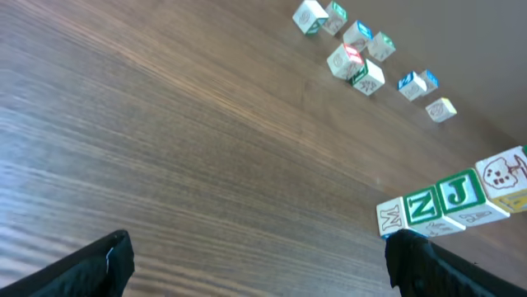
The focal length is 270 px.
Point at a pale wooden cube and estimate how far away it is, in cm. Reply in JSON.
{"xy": [441, 110], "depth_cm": 45.3}
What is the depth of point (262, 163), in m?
0.213
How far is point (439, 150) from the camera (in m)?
0.415
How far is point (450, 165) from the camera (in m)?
0.412
